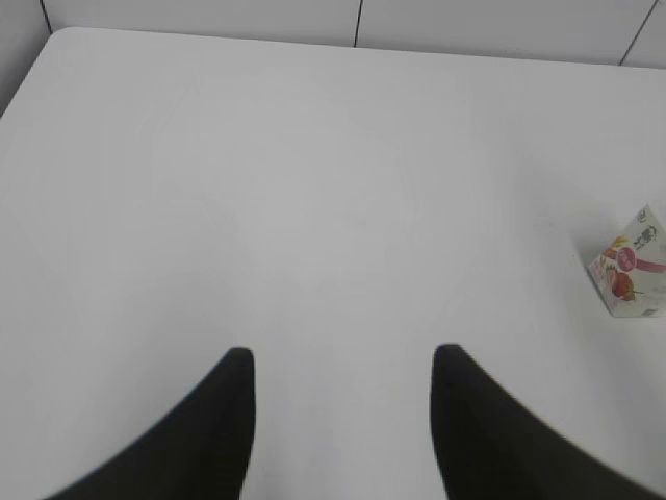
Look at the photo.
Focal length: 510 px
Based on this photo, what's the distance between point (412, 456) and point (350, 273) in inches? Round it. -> 6 inches
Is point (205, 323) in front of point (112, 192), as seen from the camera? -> Yep
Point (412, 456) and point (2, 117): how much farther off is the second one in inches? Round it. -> 7 inches
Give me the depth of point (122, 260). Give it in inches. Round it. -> 17 inches
